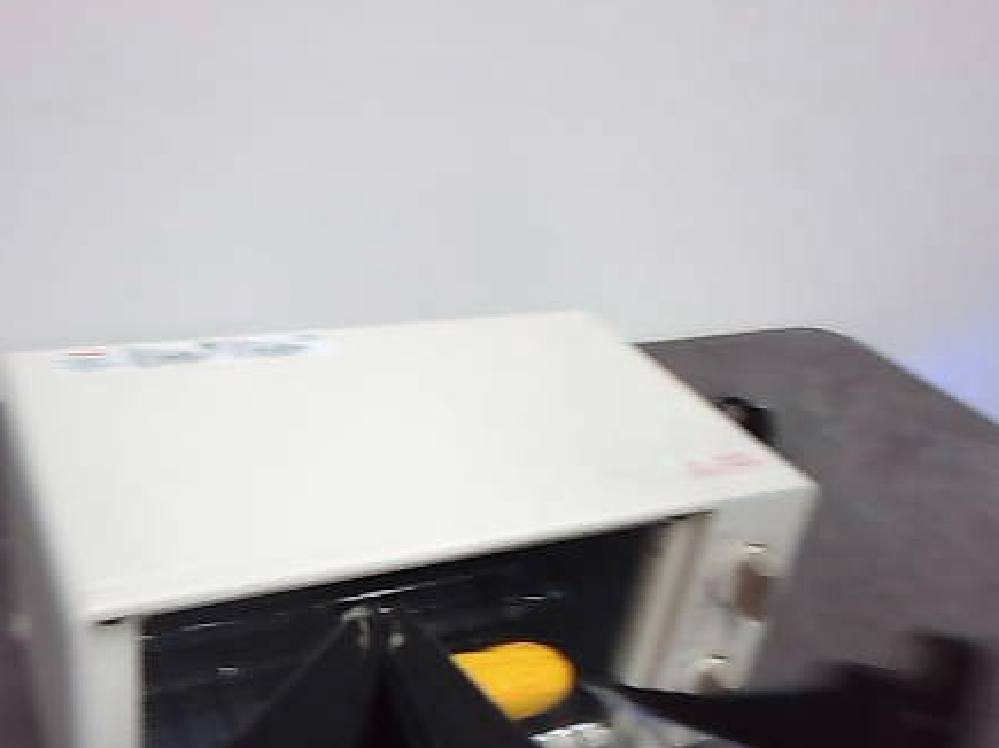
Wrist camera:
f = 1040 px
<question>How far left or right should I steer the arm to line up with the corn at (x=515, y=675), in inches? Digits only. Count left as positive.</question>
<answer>-2.6</answer>
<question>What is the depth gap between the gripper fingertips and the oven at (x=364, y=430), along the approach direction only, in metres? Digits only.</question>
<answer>0.370</answer>
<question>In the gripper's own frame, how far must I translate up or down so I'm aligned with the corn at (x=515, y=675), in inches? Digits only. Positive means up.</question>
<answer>-9.0</answer>
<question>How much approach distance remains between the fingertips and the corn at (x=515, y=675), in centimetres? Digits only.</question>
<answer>34.2</answer>
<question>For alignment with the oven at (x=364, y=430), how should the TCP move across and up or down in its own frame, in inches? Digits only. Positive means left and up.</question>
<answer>[0.4, -4.2]</answer>
